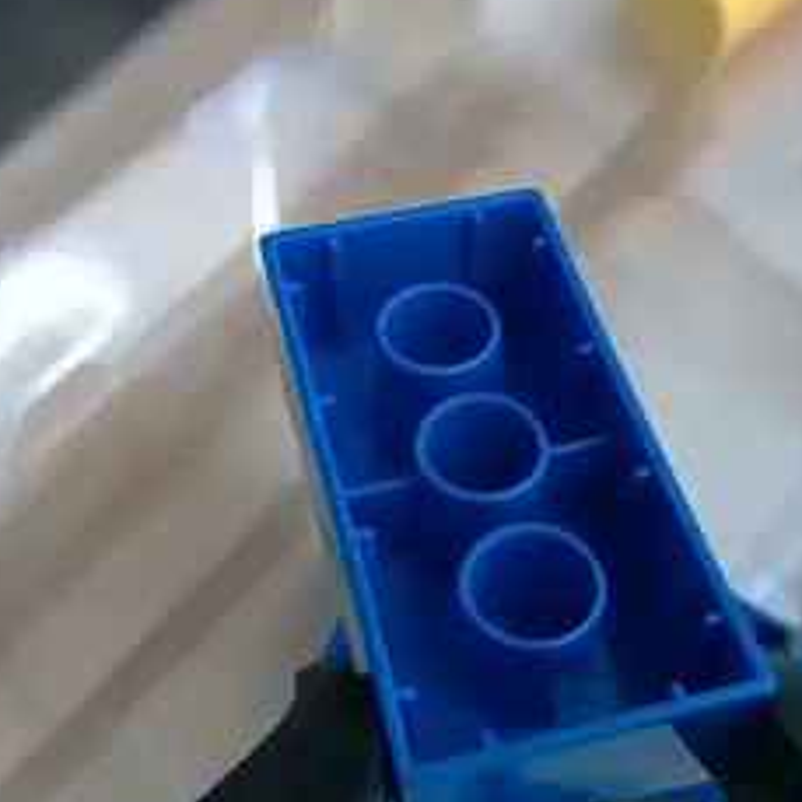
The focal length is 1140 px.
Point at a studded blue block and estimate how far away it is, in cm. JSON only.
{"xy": [495, 555], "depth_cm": 10.0}
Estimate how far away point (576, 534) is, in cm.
10.9
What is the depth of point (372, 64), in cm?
26.0
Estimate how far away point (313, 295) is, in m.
0.119
